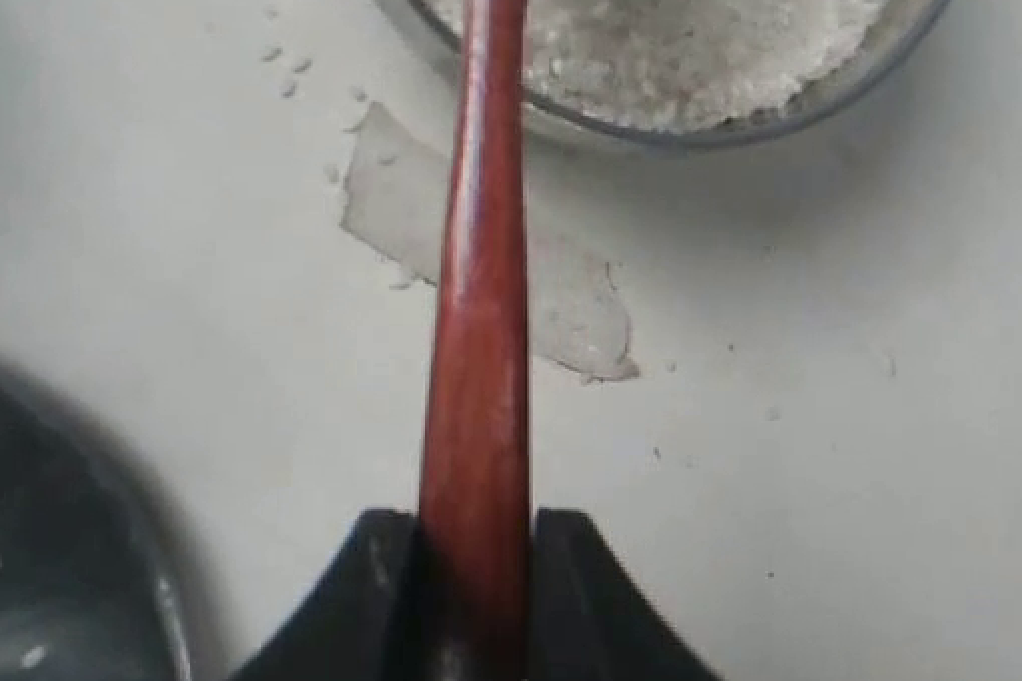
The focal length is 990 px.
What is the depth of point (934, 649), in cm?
27.9
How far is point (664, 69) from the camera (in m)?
0.188
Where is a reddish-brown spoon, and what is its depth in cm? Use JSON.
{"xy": [473, 497], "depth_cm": 10.9}
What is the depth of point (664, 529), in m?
0.254
